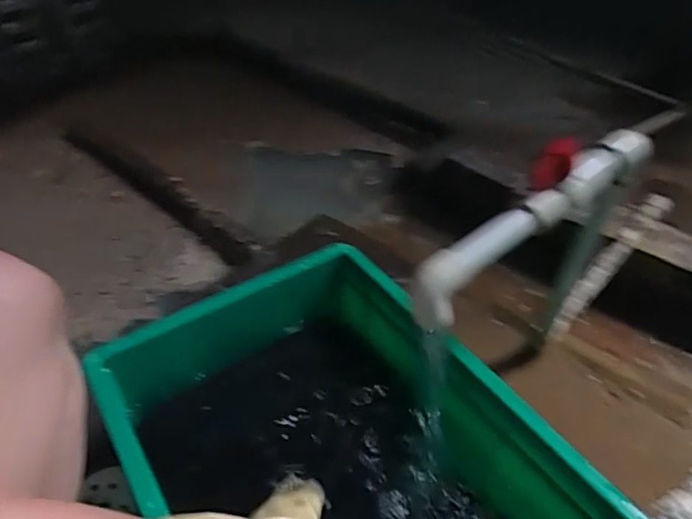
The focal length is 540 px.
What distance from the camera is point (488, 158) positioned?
1280 mm

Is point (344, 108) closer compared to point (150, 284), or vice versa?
point (150, 284)

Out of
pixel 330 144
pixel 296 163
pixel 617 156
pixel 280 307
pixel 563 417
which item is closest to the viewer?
pixel 617 156

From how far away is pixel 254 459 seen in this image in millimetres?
616

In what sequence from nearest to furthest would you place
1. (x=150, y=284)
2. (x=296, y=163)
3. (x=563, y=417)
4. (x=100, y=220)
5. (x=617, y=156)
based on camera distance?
(x=617, y=156), (x=563, y=417), (x=150, y=284), (x=100, y=220), (x=296, y=163)

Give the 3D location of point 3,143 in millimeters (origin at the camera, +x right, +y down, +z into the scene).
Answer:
(-882, -299, 1394)

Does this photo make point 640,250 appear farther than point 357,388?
Yes

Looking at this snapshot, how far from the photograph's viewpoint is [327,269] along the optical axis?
2.410 ft

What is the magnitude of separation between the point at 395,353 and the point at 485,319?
0.938ft

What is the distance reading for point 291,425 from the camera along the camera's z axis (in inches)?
25.61

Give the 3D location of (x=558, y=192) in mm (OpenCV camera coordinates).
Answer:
(188, -60, 481)

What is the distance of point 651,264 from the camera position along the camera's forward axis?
3.141 ft

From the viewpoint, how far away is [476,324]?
0.924 metres

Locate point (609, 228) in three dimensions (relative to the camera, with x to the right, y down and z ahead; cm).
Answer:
(48.0, -5.6, 98.7)

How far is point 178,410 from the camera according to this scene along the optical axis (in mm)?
658

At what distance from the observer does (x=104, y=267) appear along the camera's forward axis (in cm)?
118.1

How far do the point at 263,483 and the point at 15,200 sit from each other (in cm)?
104.4

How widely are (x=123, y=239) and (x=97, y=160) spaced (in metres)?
0.246

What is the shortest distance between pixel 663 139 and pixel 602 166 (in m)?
1.069

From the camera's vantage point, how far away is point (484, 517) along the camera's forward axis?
566 millimetres

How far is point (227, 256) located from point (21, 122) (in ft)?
2.633

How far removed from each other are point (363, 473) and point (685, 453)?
1.657 ft

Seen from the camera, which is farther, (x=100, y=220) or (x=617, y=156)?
(x=100, y=220)
